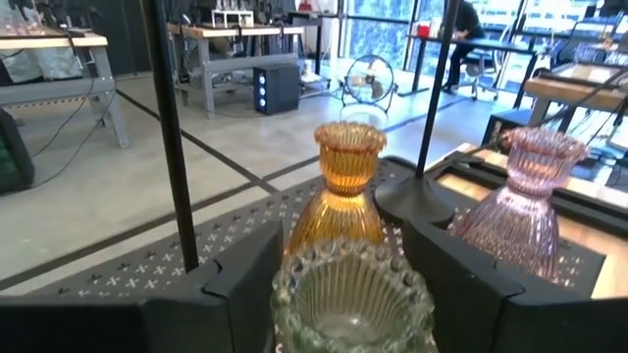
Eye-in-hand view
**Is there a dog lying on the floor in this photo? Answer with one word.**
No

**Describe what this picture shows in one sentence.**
A gripper is positioned at a clear greenish ribbed glass piece, with amber and pink ones behind it on a table, in a workshop-like room with workbenches and a person sitting near the windows.

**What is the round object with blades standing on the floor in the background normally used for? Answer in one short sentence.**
It is a fan, used to move air and keep a space cool.

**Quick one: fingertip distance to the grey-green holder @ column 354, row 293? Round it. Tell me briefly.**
Looks like 2 centimetres.

